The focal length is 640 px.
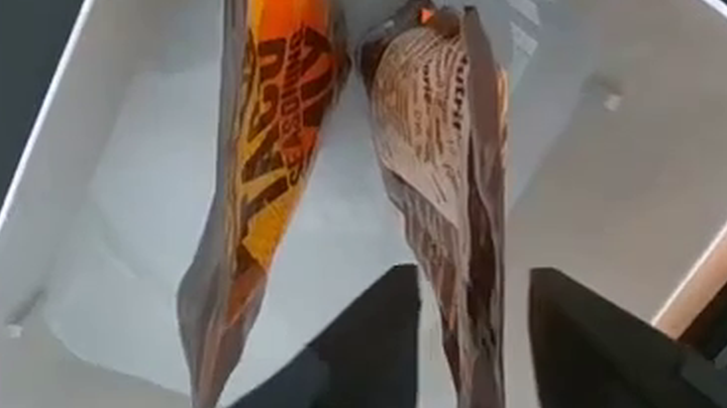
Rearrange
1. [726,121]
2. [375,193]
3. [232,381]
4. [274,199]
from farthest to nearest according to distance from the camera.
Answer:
[232,381], [375,193], [726,121], [274,199]

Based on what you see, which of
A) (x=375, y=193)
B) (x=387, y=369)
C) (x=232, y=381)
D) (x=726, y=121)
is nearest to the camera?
(x=387, y=369)

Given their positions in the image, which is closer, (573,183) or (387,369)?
(387,369)

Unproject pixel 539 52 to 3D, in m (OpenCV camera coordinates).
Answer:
(0.054, -0.046, 0.191)

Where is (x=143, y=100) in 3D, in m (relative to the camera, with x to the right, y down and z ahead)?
(-0.064, -0.031, 0.192)

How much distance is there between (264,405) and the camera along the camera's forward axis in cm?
6.4

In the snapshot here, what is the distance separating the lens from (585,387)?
76mm

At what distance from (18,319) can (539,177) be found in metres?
0.174

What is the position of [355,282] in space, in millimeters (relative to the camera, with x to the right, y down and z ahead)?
(-2, 26, 219)

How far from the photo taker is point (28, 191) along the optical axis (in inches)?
7.81

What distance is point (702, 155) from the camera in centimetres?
14.1

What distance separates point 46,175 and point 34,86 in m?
0.026

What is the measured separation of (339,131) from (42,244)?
9.8cm

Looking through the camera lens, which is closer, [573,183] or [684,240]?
[684,240]

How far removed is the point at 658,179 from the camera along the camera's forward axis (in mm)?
154

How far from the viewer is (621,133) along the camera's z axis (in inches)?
6.91

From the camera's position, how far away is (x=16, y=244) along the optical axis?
0.204 metres

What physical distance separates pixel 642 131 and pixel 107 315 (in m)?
0.175

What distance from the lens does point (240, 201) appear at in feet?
0.343

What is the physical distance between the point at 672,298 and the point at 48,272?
18.2 centimetres

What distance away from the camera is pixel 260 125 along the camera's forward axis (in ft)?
0.344

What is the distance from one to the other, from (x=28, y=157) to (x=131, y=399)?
0.292 feet

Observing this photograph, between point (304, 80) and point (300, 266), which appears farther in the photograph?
point (300, 266)
